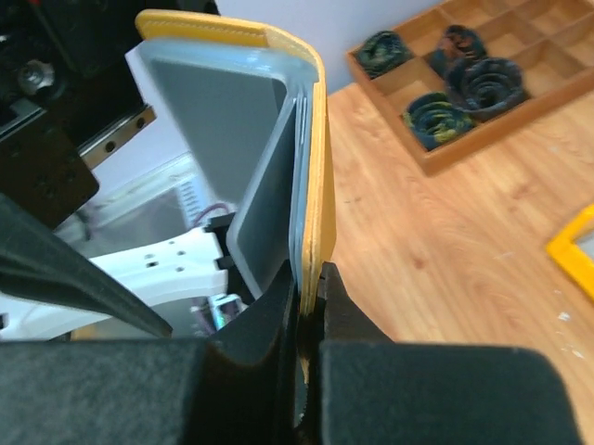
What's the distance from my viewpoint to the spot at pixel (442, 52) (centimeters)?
~56.9 cm
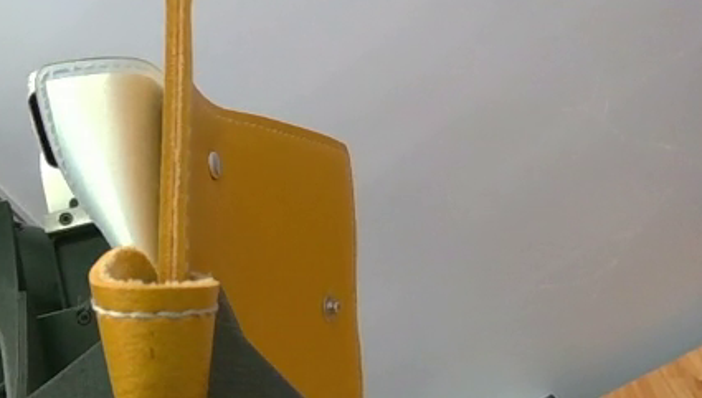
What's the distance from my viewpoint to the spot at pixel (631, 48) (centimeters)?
~64.1 cm
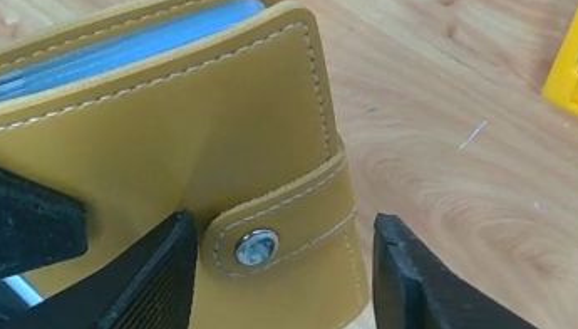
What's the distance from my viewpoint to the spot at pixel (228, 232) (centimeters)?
~14.6 cm
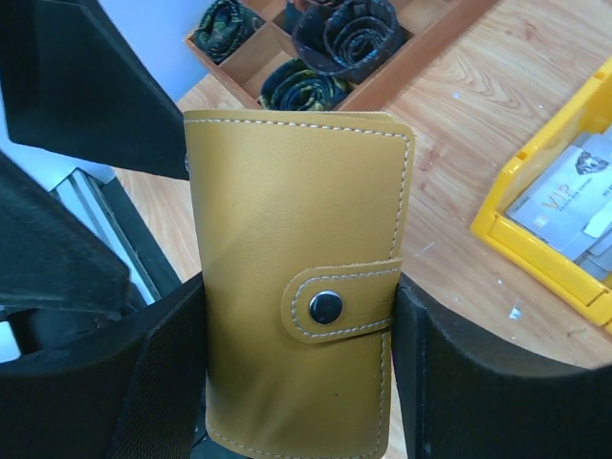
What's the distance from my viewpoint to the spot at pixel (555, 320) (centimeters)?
~32.4 cm
